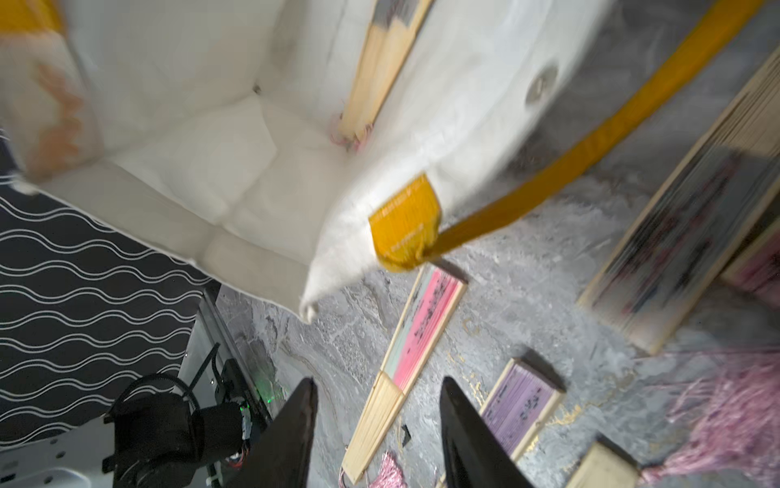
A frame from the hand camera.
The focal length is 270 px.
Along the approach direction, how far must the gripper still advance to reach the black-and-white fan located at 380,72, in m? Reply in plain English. Roughly 0.196 meters.
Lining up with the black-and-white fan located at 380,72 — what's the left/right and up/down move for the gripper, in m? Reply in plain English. That's 0.002 meters to the left and 0.103 meters up.
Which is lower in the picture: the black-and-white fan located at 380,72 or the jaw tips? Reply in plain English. In the picture, the jaw tips appear lower than the black-and-white fan located at 380,72.
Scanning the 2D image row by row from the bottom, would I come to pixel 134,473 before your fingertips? Yes.
